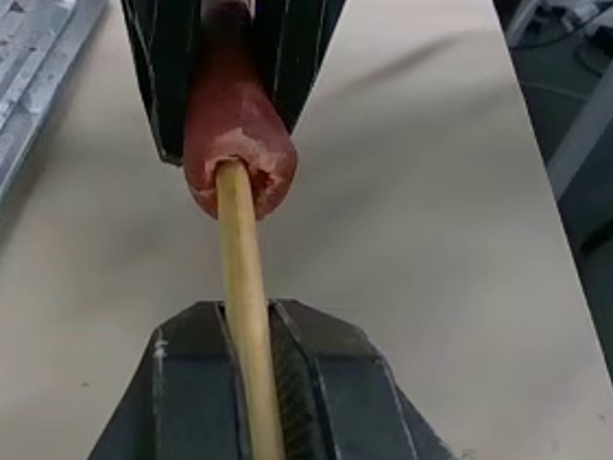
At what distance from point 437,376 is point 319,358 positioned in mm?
116

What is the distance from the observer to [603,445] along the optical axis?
0.190 m

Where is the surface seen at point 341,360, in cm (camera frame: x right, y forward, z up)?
(0.3, 7.9, -1.2)

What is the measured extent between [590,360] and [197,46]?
0.403ft

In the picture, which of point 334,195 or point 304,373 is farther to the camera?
point 334,195

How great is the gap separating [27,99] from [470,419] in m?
0.131

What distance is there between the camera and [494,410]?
0.187 meters

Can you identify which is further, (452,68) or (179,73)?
(452,68)

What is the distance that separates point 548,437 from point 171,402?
13.4cm

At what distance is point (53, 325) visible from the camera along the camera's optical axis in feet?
0.527

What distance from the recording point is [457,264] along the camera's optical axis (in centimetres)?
22.4

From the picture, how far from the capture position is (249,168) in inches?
5.23

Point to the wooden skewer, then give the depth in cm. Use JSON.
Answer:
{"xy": [249, 319], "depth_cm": 9.8}

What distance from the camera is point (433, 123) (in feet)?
0.927

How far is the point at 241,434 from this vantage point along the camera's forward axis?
0.070m

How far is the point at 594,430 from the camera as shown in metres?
0.193

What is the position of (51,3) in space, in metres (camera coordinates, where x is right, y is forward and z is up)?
(-0.079, 0.259, 0.070)

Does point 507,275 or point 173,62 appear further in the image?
point 507,275
